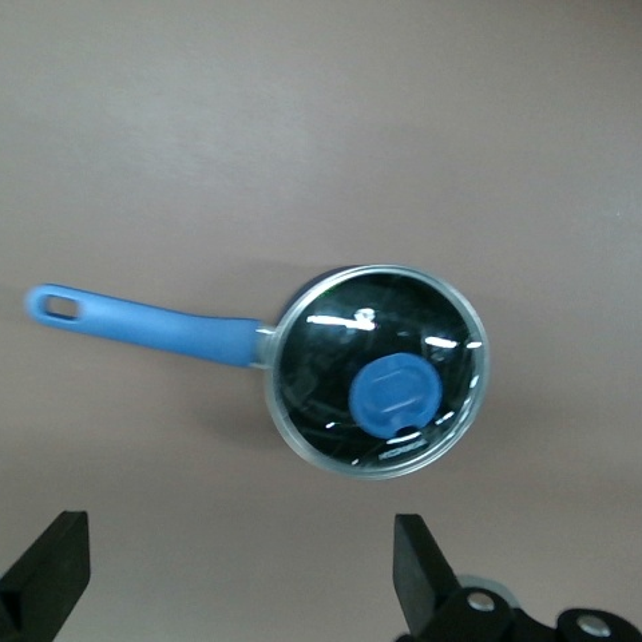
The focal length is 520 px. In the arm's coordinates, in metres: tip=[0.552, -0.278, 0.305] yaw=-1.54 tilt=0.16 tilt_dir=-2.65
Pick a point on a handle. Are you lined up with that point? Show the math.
Handle: at (146, 325)
Going straight down, the gripper lands at: (240, 339)
Gap right in the picture ≈ -0.068 m
Gap up in the picture ≈ 0.015 m
Picture right, in the arm's axes = (cos(yaw), sin(yaw)) = (cos(-1.54), sin(-1.54)) = (0.031, -1.000)
Picture up, in the arm's axes = (-sin(yaw), cos(yaw)) = (1.000, 0.031)
Move = gap right * picture right + gap up * picture up = -0.068 * (0.031, -1.000) + 0.015 * (1.000, 0.031) = (0.013, 0.068) m
Target = tip + move = (0.552, -0.278) + (0.013, 0.068) = (0.565, -0.210) m
Distance to move = sqrt(0.013^2 + 0.068^2) = 0.069 m
Lined up (within 0.02 m)? 0.069 >= 0.02, so no
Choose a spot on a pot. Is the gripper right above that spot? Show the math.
Pot: at (306, 430)
Going straight down, the gripper lands at: (240, 339)
Gap right in the picture ≈ 0.050 m
Gap up in the picture ≈ -0.075 m
Picture right, in the arm's axes = (cos(yaw), sin(yaw)) = (cos(-1.54), sin(-1.54)) = (0.031, -1.000)
Picture up, in the arm's axes = (-sin(yaw), cos(yaw)) = (1.000, 0.031)
Move = gap right * picture right + gap up * picture up = 0.050 * (0.031, -1.000) + (-0.075) * (1.000, 0.031) = (-0.073, -0.052) m
Target = tip + move = (0.552, -0.278) + (-0.073, -0.052) = (0.479, -0.330) m
Distance to move = sqrt((-0.073)^2 + (-0.052)^2) = 0.090 m
Lined up (within 0.02 m)? 0.090 >= 0.02, so no
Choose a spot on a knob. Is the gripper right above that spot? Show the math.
Knob: at (393, 397)
Going straight down, the gripper lands at: (240, 339)
Gap right in the picture ≈ 0.104 m
Gap up in the picture ≈ -0.033 m
Picture right, in the arm's axes = (cos(yaw), sin(yaw)) = (cos(-1.54), sin(-1.54)) = (0.031, -1.000)
Picture up, in the arm's axes = (-sin(yaw), cos(yaw)) = (1.000, 0.031)
Move = gap right * picture right + gap up * picture up = 0.104 * (0.031, -1.000) + (-0.033) * (1.000, 0.031) = (-0.030, -0.105) m
Target = tip + move = (0.552, -0.278) + (-0.030, -0.105) = (0.522, -0.383) m
Distance to move = sqrt((-0.030)^2 + (-0.105)^2) = 0.109 m
Lined up (within 0.02 m)? 0.109 >= 0.02, so no
